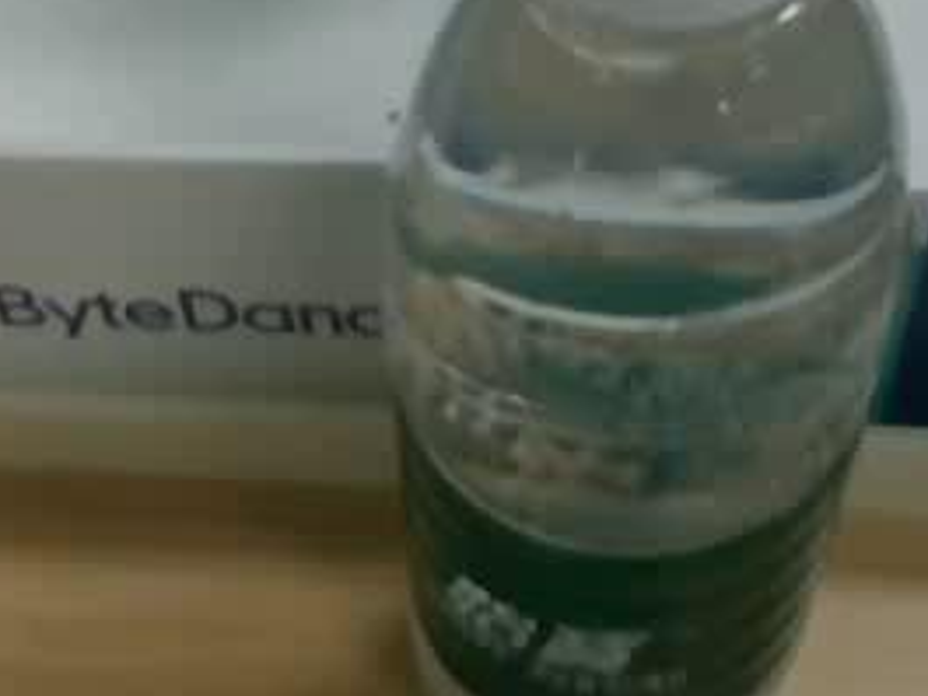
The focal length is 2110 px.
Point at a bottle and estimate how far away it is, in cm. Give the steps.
Pixel: (649, 208)
Edges: (390, 272), (898, 272)
Apparent size = 898 - 390 = 508 px
Real size ≈ 5.9 cm
Distance = focal length × real size / apparent size = 2110 × 5.9 / 508 = 24.5 cm
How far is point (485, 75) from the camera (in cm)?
23.0
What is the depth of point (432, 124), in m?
0.238
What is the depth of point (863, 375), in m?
0.257
